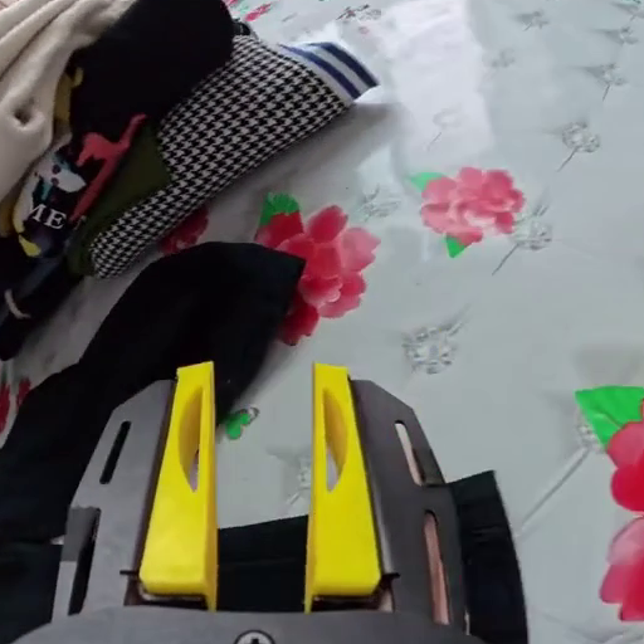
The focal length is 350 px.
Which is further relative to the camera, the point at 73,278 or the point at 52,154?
the point at 73,278

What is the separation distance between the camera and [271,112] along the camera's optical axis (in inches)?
11.55

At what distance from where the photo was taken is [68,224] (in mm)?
307

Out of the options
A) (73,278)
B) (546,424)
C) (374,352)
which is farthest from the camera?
(73,278)

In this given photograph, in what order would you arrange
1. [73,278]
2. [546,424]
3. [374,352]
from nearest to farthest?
[546,424] → [374,352] → [73,278]

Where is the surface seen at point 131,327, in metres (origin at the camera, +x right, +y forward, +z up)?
(-0.184, 0.312, -0.001)

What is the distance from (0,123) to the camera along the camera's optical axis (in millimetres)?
160

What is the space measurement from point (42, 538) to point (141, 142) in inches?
18.17

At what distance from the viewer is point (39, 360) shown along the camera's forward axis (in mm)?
463

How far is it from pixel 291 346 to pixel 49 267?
44.0 cm

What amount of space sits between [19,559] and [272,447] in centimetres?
39.7

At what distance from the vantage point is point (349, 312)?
0.816ft

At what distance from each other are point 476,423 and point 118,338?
1.056 feet

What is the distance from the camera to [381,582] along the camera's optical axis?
57 millimetres

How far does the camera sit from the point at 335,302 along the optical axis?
0.256 m

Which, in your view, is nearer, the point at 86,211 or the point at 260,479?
the point at 260,479

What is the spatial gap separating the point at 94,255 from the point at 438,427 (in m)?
0.390

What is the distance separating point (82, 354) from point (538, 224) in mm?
502

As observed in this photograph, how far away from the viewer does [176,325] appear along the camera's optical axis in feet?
0.936

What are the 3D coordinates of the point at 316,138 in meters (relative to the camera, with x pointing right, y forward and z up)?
(0.001, 0.338, 0.183)

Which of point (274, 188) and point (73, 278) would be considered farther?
point (73, 278)

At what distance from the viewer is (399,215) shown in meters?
0.263

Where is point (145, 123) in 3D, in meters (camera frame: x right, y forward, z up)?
(-0.155, 0.284, 0.195)
